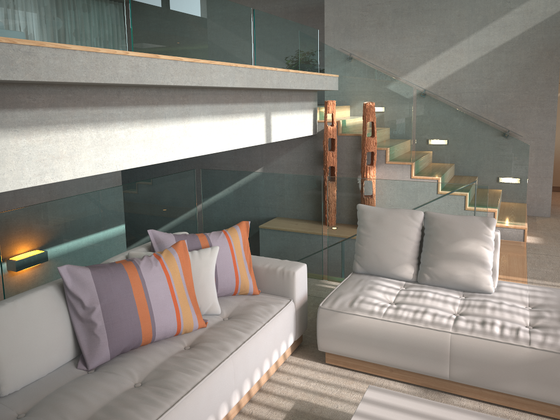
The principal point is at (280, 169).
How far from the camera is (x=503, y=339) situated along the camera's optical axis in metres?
2.54

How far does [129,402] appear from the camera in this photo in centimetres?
204

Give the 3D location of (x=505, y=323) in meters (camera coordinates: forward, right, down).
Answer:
(2.69, 1.25, 0.86)

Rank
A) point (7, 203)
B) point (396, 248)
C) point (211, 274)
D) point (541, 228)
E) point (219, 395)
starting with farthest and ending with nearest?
1. point (541, 228)
2. point (7, 203)
3. point (396, 248)
4. point (211, 274)
5. point (219, 395)

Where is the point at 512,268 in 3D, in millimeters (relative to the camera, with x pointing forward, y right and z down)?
(4695, 2255, 965)

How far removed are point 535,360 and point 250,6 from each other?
10151mm

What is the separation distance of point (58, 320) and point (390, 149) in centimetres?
466

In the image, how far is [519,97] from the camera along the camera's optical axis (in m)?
6.62

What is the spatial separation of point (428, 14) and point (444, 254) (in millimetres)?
4822

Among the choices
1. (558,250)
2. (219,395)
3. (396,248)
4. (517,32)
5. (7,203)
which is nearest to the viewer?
(219,395)

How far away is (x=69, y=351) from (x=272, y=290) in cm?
127

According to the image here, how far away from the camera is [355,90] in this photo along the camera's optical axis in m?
6.28

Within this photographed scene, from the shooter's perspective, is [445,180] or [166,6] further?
[445,180]

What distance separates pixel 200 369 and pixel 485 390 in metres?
1.55

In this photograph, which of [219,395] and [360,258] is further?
[360,258]

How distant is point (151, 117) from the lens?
358 cm

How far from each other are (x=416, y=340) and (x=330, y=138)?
379 cm

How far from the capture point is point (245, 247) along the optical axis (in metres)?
3.19

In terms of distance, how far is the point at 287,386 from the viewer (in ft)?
9.27

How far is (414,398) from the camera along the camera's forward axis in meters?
2.29

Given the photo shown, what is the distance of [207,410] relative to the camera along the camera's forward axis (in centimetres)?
223

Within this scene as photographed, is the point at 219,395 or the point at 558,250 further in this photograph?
the point at 558,250

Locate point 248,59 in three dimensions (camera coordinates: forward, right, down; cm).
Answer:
(462, -30, -105)
